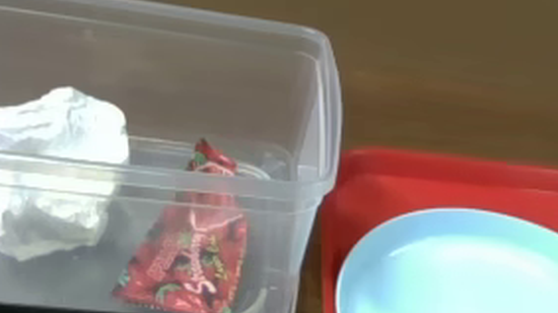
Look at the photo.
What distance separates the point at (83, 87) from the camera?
The estimated depth of the point at (83, 87) from the camera is 0.430 m.
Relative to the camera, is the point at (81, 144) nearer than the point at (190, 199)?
No
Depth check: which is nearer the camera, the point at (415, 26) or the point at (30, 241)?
Depth-wise, of the point at (415, 26) and the point at (30, 241), the nearer is the point at (30, 241).
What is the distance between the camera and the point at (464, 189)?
Relative to the camera, the point at (464, 189) sits at a depth of 0.458 m.
